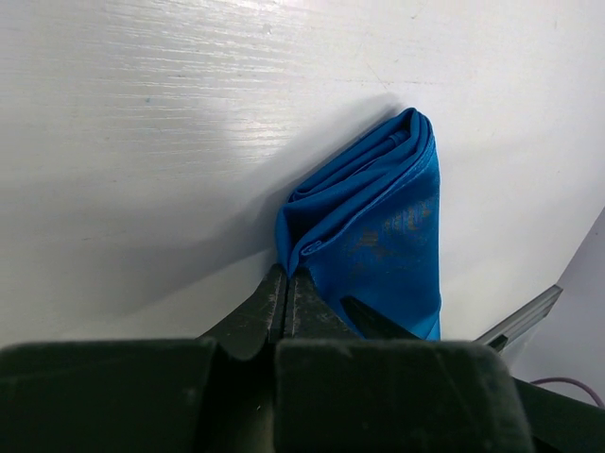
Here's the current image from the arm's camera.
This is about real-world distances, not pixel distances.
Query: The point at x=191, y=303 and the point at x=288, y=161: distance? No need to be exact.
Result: About 3 inches.
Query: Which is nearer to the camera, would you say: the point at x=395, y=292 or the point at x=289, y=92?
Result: The point at x=289, y=92.
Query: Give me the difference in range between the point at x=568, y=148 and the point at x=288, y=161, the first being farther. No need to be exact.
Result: About 7 inches.
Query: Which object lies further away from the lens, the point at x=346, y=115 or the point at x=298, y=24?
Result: The point at x=346, y=115.
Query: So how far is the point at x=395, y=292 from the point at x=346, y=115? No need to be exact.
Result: About 4 inches.
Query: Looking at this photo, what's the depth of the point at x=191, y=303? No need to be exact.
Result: About 6 inches.
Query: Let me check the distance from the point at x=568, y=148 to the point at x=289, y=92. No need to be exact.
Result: About 13 inches.
